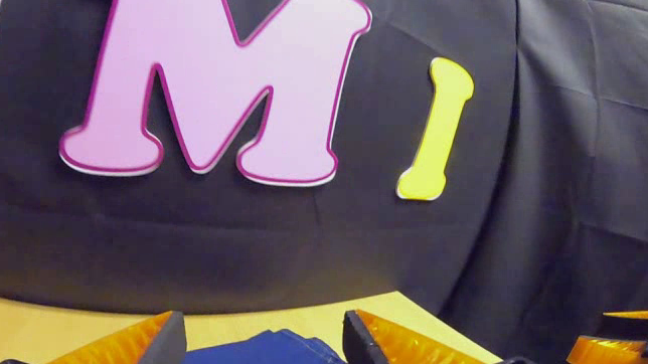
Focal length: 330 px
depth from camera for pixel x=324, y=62 Approximately 38.6 cm.
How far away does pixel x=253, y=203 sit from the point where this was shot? Approximately 41.5 cm.
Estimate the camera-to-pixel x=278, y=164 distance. Approximately 40.2 cm.
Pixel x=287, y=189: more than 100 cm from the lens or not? No.
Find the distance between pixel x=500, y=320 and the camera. Approximately 75.6 cm.
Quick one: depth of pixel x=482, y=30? Approximately 59.9 cm.
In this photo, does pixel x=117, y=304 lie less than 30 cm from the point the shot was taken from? No.
